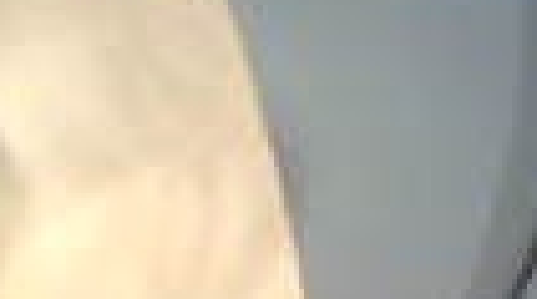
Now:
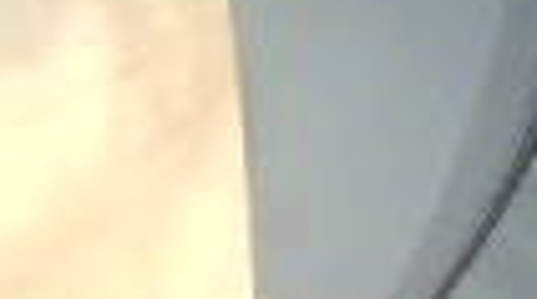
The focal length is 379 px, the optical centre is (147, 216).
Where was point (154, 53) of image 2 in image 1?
[186, 116]
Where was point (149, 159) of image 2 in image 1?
[193, 212]
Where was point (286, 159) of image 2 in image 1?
[336, 186]
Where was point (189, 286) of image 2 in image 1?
out of view
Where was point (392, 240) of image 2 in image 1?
[454, 255]
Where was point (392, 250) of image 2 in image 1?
[455, 265]
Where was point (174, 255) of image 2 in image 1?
out of view
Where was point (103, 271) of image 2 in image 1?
out of view
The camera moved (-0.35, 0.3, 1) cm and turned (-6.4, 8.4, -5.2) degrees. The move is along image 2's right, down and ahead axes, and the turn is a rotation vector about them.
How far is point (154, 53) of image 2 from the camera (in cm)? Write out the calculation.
Match in image 1: (186, 116)
Lens distortion: too large to triangulate
Depth by eye ≈ 10.8 cm
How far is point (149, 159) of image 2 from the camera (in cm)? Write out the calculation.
Match in image 1: (193, 212)
Lens distortion: small
With the camera's turn undone = (193, 212) rotated by (6.4, -8.4, 5.2) degrees = (139, 171)
Disparity in y = 171 - 159 = 12 px
Pixels from centre = 171 - 216 = -45 px
Depth = (focal length · move down - pixels from centre · move ahead) / disparity = (379 · 0.3 - (-45) · 1) / 12 = (113.7 - (-45)) / 12 = 158.7 / 12 = 13.2 cm
